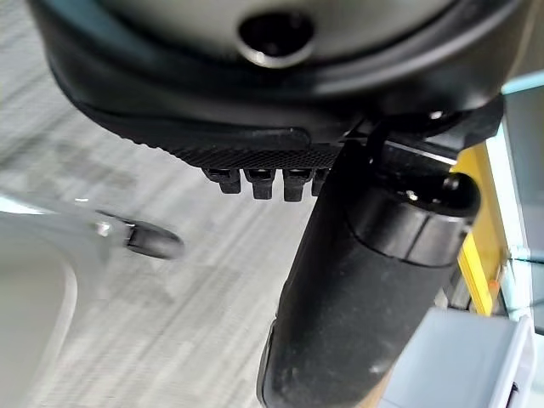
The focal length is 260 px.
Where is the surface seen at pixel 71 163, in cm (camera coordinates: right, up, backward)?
(-39.6, 9.4, -48.0)

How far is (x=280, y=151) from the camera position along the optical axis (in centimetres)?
10.2

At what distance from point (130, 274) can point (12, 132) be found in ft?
1.065

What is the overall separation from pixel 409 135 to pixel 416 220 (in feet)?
0.072

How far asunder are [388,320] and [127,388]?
72.3 cm

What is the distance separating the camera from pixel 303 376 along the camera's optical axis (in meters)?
0.095

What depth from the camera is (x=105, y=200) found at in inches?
20.35

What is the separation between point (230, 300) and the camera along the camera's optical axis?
716mm

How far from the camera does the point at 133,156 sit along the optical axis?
21.20 inches

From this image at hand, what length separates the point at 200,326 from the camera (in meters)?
0.667

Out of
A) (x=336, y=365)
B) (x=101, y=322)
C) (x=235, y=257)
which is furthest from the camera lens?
(x=235, y=257)

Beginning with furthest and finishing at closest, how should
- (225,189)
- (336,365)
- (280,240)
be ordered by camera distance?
(280,240) → (225,189) → (336,365)

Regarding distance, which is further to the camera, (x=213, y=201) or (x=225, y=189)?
(x=213, y=201)

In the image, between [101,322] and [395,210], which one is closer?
[395,210]

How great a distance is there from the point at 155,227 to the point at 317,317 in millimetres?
570

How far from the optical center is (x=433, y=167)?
6.9 cm

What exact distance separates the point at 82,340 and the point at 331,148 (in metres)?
0.659

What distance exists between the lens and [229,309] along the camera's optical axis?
2.352 ft

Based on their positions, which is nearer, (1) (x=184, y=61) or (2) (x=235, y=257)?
(1) (x=184, y=61)

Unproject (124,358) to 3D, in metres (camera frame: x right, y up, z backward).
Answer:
(-0.351, -0.318, -0.566)

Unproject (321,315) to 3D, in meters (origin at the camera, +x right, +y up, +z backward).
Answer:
(0.013, -0.035, -0.088)

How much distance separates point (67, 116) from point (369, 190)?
0.607 metres

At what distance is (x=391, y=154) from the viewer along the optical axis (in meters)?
0.068
